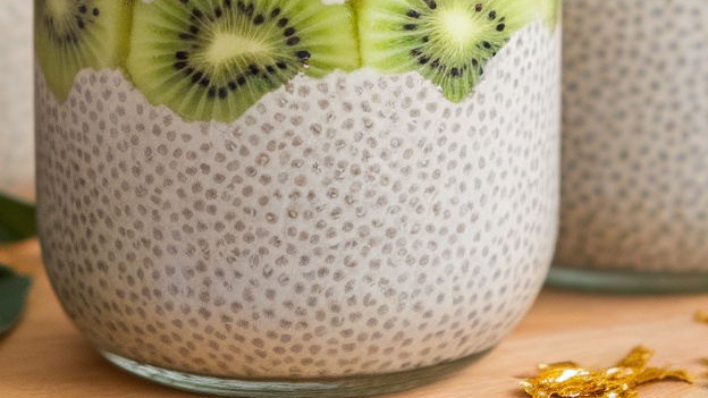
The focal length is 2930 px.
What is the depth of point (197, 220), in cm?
42.2
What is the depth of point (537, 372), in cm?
44.3
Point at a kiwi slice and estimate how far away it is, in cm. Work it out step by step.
Location: (238, 39)
Edge pixels: (127, 69), (351, 13)
Apparent size = √((351 − 127)² + (69 − 13)²) = 231 px
Actual size ≈ 3.3 cm
Distance from the camera = focal length × actual size / apparent size = 2930 × 3.3 / 231 = 41.9 cm
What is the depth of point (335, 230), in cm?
42.1
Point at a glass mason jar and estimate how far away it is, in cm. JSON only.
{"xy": [297, 33], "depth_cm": 41.2}
